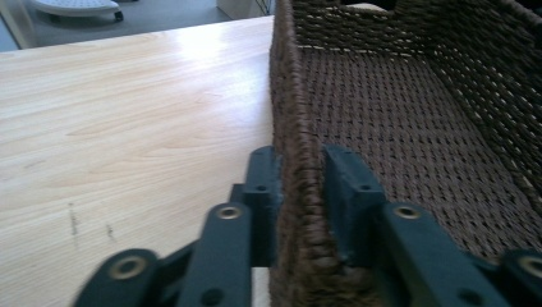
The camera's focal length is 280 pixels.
- nearer the camera? pixel (14, 211) or pixel (326, 269)
A) pixel (14, 211)
B) pixel (326, 269)
- B
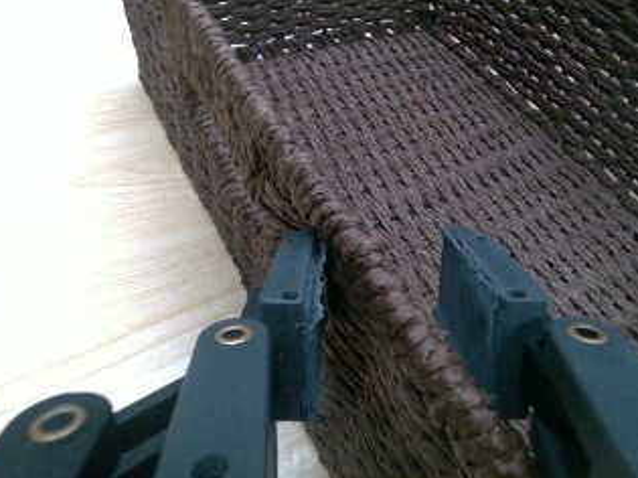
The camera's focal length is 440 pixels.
- nearer the camera? the basket near (242, 106) or pixel (351, 227)
A) pixel (351, 227)
B) the basket near (242, 106)
- A
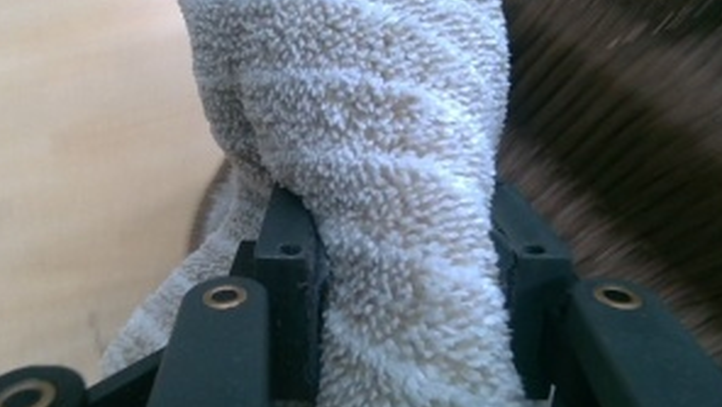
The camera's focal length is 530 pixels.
- nearer the camera? pixel (101, 20) or pixel (432, 201)
A) pixel (432, 201)
B) pixel (101, 20)
- A
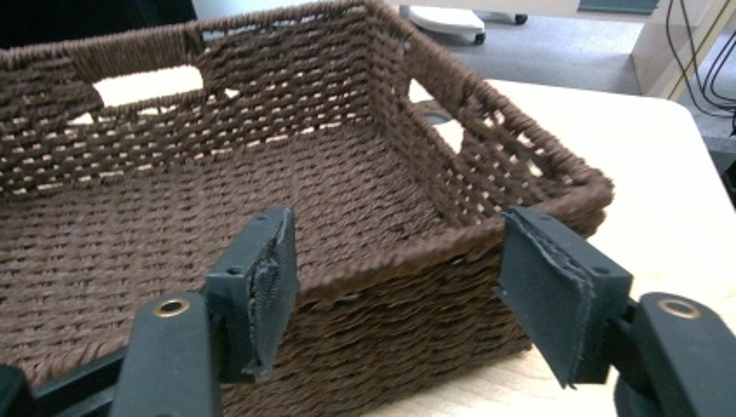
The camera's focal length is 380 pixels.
- nearer the camera? pixel (429, 369) or the basket near (172, 200)
A) the basket near (172, 200)
B) pixel (429, 369)
- B
